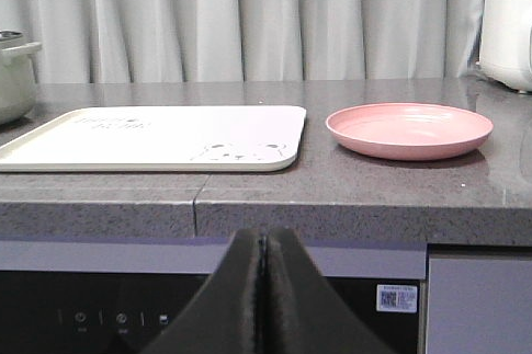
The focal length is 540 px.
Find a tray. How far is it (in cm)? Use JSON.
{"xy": [113, 138], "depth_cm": 74.3}
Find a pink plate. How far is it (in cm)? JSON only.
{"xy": [391, 130], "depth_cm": 71.1}
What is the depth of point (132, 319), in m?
0.594
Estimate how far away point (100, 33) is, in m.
1.157
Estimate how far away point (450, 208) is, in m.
0.502
